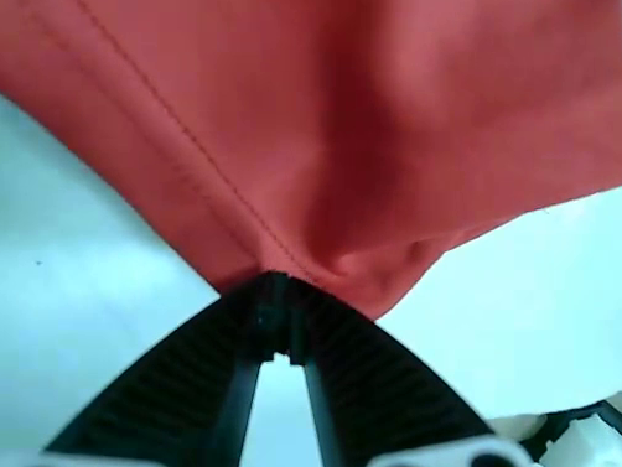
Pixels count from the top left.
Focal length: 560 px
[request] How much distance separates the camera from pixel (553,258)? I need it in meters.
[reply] Looks like 0.157 m.
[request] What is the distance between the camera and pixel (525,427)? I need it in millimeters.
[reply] Estimated at 221 mm.
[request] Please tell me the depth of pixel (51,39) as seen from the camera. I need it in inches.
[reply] That's 4.1 in.
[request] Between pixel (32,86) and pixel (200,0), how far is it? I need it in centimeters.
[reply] It's about 3.6 cm.
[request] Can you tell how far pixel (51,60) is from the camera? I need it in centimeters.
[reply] Approximately 10.6 cm.
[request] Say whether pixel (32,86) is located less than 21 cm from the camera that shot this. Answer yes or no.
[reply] yes
